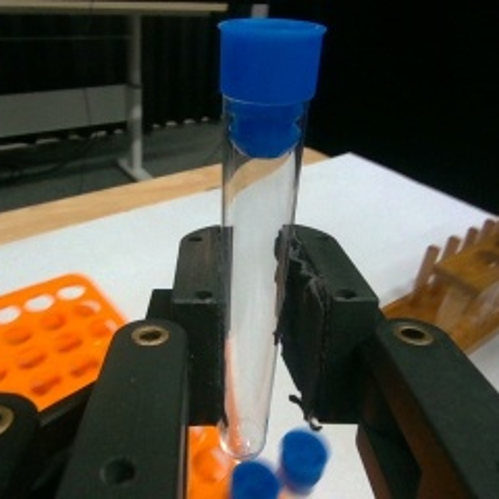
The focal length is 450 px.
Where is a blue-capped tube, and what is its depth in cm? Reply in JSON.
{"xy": [271, 46], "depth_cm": 5.6}
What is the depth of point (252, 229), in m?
0.074
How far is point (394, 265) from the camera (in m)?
0.465
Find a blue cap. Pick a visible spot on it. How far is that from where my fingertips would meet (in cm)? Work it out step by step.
Where the fingertips would meet: at (250, 280), depth ≈ 11.4 cm
Blue cap: at (250, 473), depth ≈ 14.5 cm
Forward = object depth − fingertip depth = 14.5 − 11.4 = 3.1 cm
Right of the fingertips ≈ 0.3 cm
Down from the fingertips ≈ 6.4 cm
Distance = √(forward² + right² + down²) = √(3.1² + 0.3² + 6.4²) = 7.1 cm
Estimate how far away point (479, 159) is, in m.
1.048
